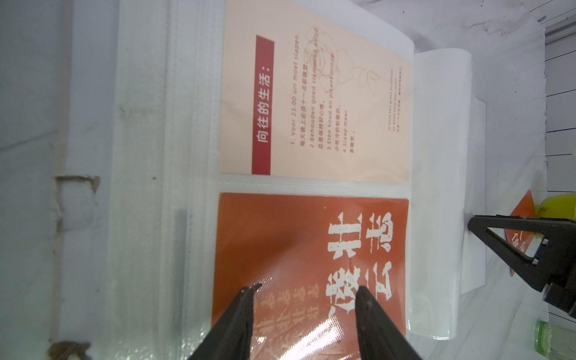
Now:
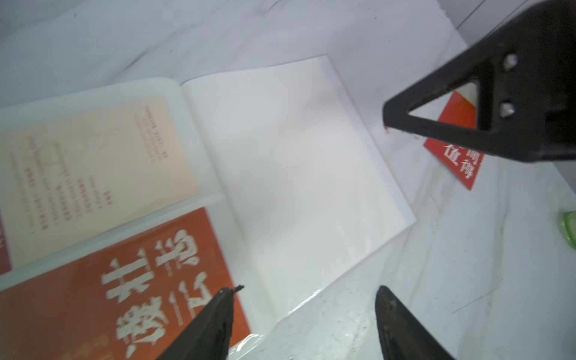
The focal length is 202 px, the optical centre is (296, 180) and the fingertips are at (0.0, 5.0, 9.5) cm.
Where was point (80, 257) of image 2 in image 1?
[320, 195]
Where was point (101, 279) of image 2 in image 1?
[328, 227]
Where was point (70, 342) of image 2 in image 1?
[293, 280]
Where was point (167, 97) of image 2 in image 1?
[410, 67]
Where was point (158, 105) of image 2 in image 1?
[407, 72]
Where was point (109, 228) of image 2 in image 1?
[346, 178]
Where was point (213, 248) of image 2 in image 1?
[401, 243]
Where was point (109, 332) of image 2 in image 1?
[321, 285]
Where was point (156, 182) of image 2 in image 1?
[386, 152]
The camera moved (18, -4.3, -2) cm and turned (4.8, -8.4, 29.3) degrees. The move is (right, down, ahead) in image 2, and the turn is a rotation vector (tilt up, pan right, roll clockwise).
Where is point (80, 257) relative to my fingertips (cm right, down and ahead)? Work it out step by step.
In image 1: (320, 195)
Lens distortion: small
Corrected for the turn = (320, 195) rotated by (-4.8, 8.4, -29.3) degrees = (359, 190)
Shift in x = 359 - 80 = 279 px
Pixels from centre = 359 - 296 = 63 px
Depth = (focal length × move right - pixels from centre × move ahead) / shift = (202 × 18 - 63 × (-2)) / 279 = (3636 - (-126)) / 279 = 3762 / 279 = 13.5 cm
Right of the camera ≈ -14.5 cm
Down from the camera ≈ 4.9 cm
Offset = (right, down, depth) - fingertips = (-14.5, 4.9, 13.5) - (0.0, 5.0, 9.5) = (-14.5, -0.1, 4.0) cm
Would the fingertips close on that exact spot? no
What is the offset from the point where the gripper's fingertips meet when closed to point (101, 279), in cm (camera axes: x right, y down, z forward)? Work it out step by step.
In image 1: (328, 227)
Lens distortion: small
Corrected for the turn = (328, 227) rotated by (-4.8, 8.4, -29.3) degrees = (384, 216)
Shift in x = 384 - 101 = 283 px
Pixels from centre = 384 - 296 = 88 px
Depth = (focal length × move right - pixels from centre × move ahead) / shift = (202 × 18 - 88 × (-2)) / 283 = (3636 - (-176)) / 283 = 3812 / 283 = 13.5 cm
Right of the camera ≈ -13.1 cm
Down from the camera ≈ 6.2 cm
Offset = (right, down, depth) - fingertips = (-13.1, 6.2, 13.5) - (0.0, 5.0, 9.5) = (-13.1, 1.2, 4.0) cm
Would the fingertips close on that exact spot? no
